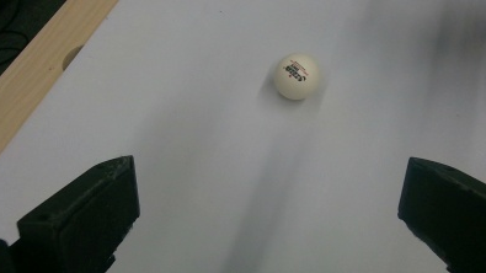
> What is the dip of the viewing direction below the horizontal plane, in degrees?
65 degrees.
